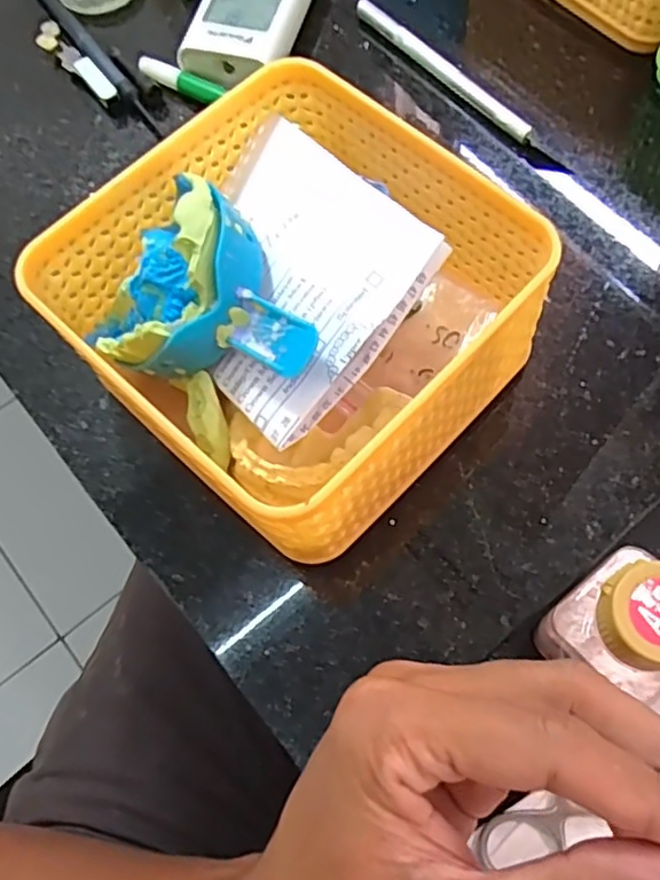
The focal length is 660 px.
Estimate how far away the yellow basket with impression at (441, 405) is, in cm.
23.5
